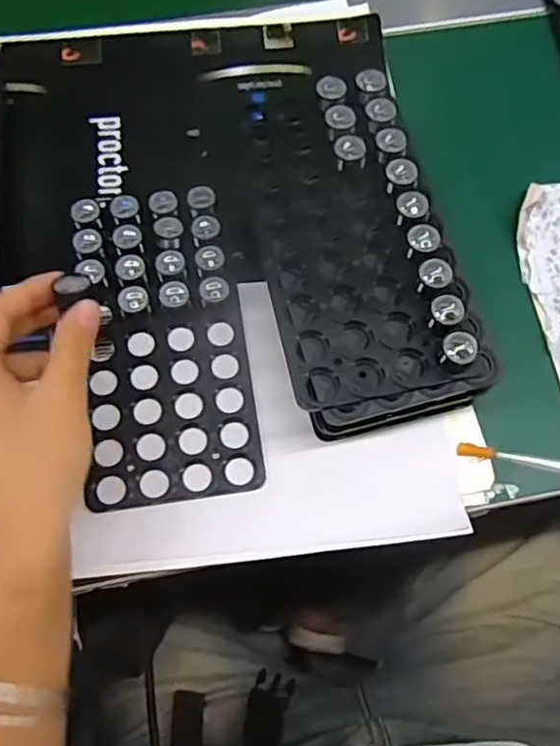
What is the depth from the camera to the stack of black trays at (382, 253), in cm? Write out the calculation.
Opposite edges: (311, 71), (402, 421)
Physical size across the view ≈ 20.5 cm
Size in the image = √((402 - 311)² + (421 - 71)²) = 362 px
Focal length ≈ 630 px
Distance from the camera = focal length × physical size / size in the image = 630 × 20.5 / 362 = 35.7 cm
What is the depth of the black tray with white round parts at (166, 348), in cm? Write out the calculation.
Opposite edges: (153, 189), (176, 500)
Physical size across the view ≈ 18.4 cm
Size in the image = √((176 - 153)² + (500 - 189)²) = 312 px
Distance from the camera = focal length × physical size / size in the image = 630 × 18.4 / 312 = 37.2 cm
